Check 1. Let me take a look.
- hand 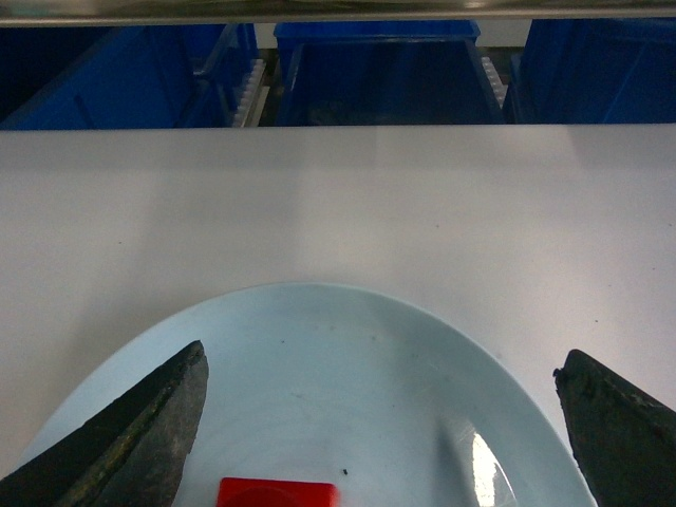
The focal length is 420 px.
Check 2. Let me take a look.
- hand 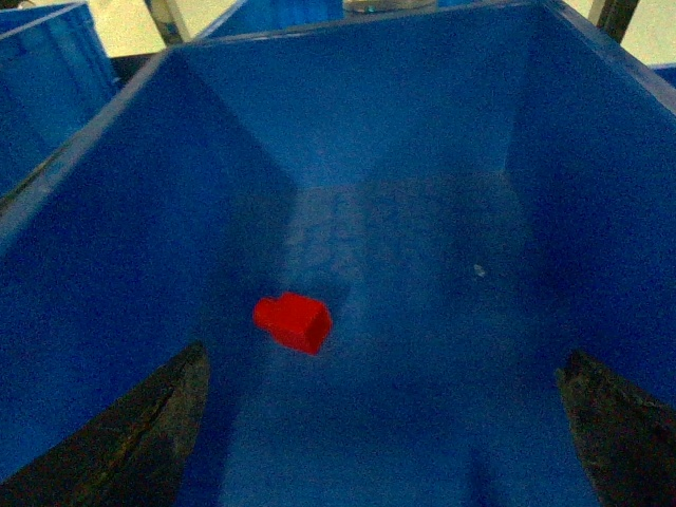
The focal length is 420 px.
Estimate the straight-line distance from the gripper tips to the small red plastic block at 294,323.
Approx. 22.4 centimeters.
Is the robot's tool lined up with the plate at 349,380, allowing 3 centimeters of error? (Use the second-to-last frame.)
No.
